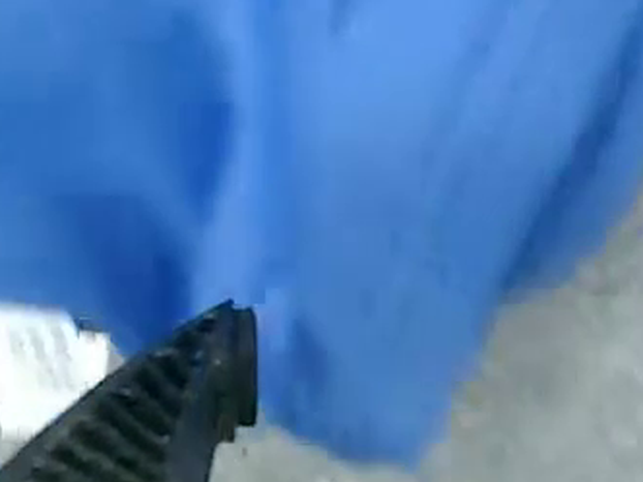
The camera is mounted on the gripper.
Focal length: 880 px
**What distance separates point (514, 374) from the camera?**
22.0 cm.

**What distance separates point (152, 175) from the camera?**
18.7 cm.

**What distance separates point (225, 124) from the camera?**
18.5 cm.

